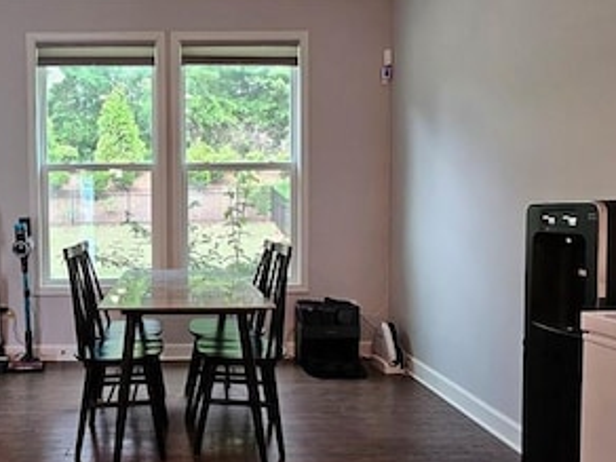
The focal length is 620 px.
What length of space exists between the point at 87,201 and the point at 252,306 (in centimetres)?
238

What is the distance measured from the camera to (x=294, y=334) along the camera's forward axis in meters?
4.64

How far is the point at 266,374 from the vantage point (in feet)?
9.27

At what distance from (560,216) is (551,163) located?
0.86 m

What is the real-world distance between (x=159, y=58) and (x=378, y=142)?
1730 millimetres

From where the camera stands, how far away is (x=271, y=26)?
4.55 meters

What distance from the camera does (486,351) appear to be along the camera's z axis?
339 centimetres

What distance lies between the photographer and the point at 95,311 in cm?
287

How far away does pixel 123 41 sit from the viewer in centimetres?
431

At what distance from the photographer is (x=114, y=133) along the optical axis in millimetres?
4381

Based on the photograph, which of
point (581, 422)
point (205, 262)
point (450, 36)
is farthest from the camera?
point (205, 262)

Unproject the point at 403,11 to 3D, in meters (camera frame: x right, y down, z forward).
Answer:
(0.61, -1.51, 4.48)

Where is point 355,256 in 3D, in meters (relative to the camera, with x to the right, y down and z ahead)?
(0.31, 0.19, 4.78)

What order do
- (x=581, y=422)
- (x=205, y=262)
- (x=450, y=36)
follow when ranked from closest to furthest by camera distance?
1. (x=581, y=422)
2. (x=450, y=36)
3. (x=205, y=262)

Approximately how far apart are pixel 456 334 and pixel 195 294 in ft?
5.37

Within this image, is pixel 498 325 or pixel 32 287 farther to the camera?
pixel 32 287

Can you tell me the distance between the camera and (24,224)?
161 inches

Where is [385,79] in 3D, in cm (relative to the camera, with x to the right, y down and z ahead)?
(51, -111, 472)

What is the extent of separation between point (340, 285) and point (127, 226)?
65.1 inches

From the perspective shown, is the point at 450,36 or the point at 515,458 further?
the point at 450,36

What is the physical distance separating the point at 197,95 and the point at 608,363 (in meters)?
3.49

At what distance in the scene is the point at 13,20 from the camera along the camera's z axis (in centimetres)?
414

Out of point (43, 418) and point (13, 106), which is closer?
point (43, 418)
